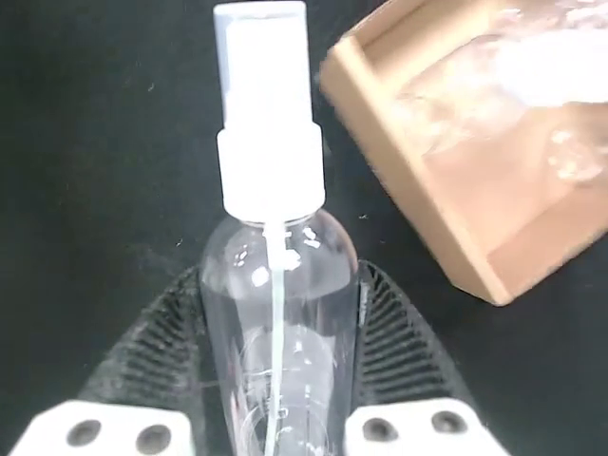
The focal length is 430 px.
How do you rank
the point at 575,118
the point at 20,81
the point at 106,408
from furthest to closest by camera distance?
the point at 575,118
the point at 20,81
the point at 106,408

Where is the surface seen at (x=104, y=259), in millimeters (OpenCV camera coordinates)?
(-107, 20, 240)

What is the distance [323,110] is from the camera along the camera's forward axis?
25.3 cm

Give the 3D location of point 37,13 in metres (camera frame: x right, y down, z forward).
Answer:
(-0.140, -0.112, 0.231)

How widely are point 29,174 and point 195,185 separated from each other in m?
0.09

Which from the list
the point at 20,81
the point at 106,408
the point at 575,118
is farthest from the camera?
the point at 575,118

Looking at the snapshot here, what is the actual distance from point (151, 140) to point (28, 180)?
0.07m

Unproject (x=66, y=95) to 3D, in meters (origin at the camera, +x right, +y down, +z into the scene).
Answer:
(-0.126, -0.069, 0.234)

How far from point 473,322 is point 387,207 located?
0.298 feet

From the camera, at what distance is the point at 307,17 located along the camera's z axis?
250 mm

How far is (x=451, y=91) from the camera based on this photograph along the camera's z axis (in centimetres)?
26.1

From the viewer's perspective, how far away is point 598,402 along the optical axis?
0.28m

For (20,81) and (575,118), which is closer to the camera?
(20,81)

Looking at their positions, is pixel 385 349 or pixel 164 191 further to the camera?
pixel 164 191

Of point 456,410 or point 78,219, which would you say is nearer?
point 456,410

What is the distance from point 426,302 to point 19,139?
249 millimetres

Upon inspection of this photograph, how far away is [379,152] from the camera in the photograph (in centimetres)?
23.0

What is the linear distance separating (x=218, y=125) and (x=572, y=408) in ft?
0.94

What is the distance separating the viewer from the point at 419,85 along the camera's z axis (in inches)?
10.20

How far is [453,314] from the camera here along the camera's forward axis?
268 mm

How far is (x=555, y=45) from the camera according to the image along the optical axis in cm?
26.6

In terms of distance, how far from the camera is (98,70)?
23.6 cm
